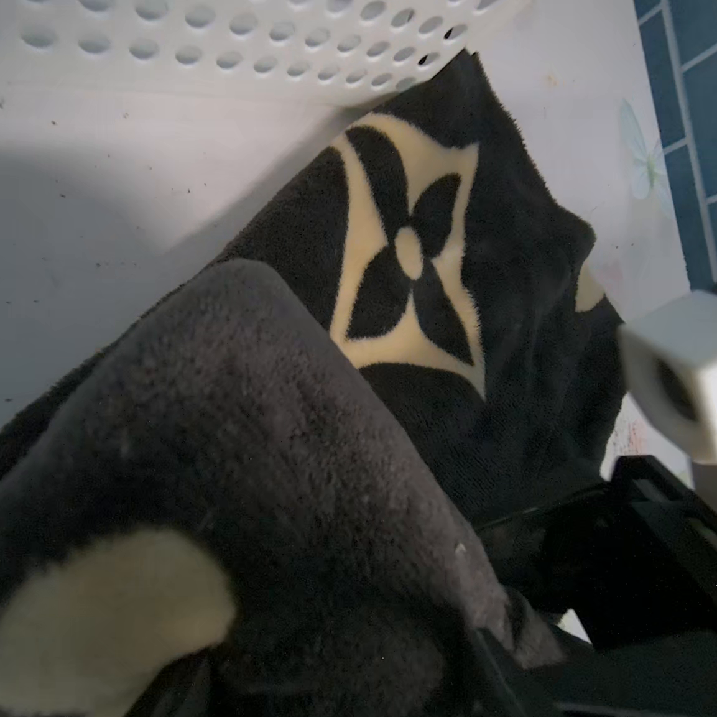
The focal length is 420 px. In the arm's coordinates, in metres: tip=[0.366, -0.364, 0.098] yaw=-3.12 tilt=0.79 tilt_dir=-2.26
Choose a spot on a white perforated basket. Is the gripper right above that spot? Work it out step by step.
White perforated basket: at (310, 50)
Spot straight below the gripper: (345, 622)
Error right in the picture ~ 0.006 m, ignoring height (the point only appears left of the landing spot because of the viewpoint)
Error up in the picture ~ 0.160 m
Picture right, in the arm's axes = (cos(yaw), sin(yaw)) = (cos(-3.12), sin(-3.12)) = (-1.000, -0.022)
Picture up, in the arm's axes = (-sin(yaw), cos(yaw)) = (0.022, -1.000)
Move = error right * picture right + error up * picture up = 0.006 * (-1.000, -0.022) + 0.160 * (0.022, -1.000) = (-0.002, -0.160) m
Target = tip + move = (0.366, -0.364) + (-0.002, -0.160) = (0.364, -0.524) m
Length of the move = sqrt((-0.002)**2 + (-0.160)**2) = 0.160 m
Lined up (within 0.02 m)? 0.160 >= 0.02, so no
